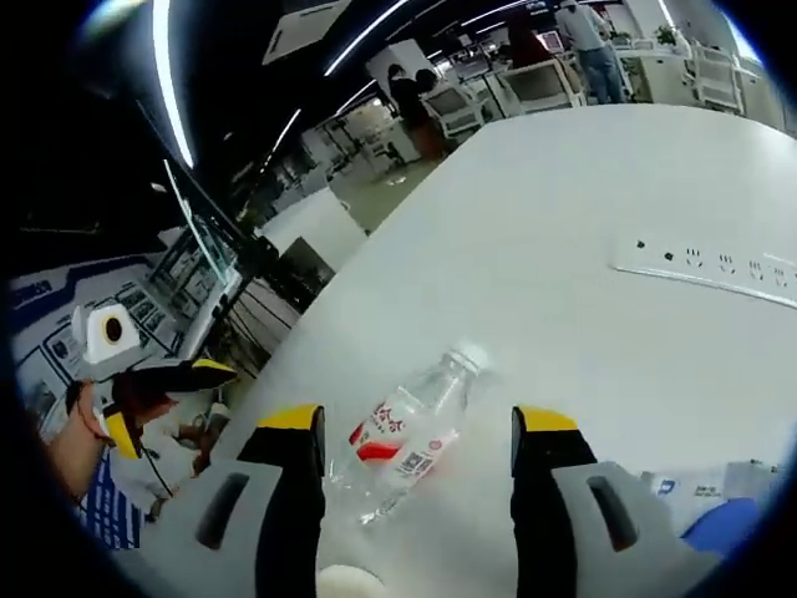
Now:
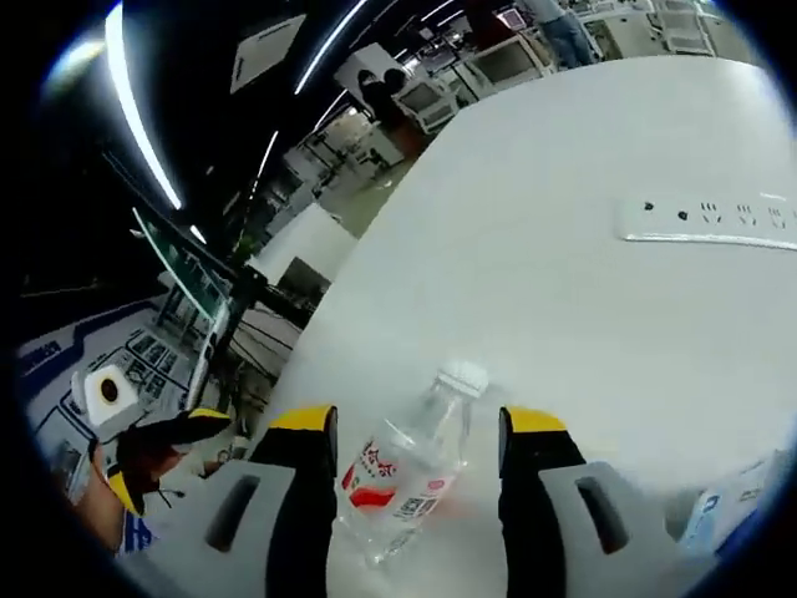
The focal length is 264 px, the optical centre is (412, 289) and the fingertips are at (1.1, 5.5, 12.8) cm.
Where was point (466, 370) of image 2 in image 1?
[471, 352]
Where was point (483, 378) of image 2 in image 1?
[483, 360]
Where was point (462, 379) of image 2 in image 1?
[468, 357]
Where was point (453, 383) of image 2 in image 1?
[461, 359]
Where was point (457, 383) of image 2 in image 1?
[464, 359]
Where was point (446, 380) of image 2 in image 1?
[454, 357]
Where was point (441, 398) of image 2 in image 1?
[447, 373]
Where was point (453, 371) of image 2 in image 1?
[462, 351]
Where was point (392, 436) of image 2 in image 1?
[404, 399]
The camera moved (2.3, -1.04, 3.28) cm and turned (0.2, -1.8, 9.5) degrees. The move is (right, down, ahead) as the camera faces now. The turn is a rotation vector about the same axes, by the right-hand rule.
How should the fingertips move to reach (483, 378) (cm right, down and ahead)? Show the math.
Match in image 1: (483, 360)
Lens distortion: small
Without the rotation = (483, 360) rotated by (-0.2, 1.8, -9.5) degrees = (503, 348)
Shift in y = 348 − 378 = -30 px
Pixels from centre = 348 − 289 = 59 px
Depth = (focal length × move down − pixels from centre × move ahead) ÷ shift = (264 × (-1.04) − 59 × 3.28) ÷ (-30) = (-274.56 − 193.52) ÷ (-30) = -468.08 ÷ (-30) = 15.6 cm
Right of the camera ≈ 4.5 cm
Down from the camera ≈ 5.6 cm
From the fingertips = (right, down, depth) − fingertips = (4.5, 5.6, 15.6) − (1.1, 5.5, 12.8) = (3.4, 0.1, 2.8) cm
Is that point where the fingertips would close? no
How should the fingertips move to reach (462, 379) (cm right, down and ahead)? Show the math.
Match in image 1: (468, 357)
Lens distortion: too large to triangulate
Depth ≈ 14.3 cm
Right of the camera ≈ 2.8 cm
Down from the camera ≈ 5.2 cm
From the fingertips = (right, down, depth) − fingertips = (2.8, 5.2, 14.3) − (1.1, 5.5, 12.8) = (1.7, -0.3, 1.5) cm
Is that point where the fingertips would close? no
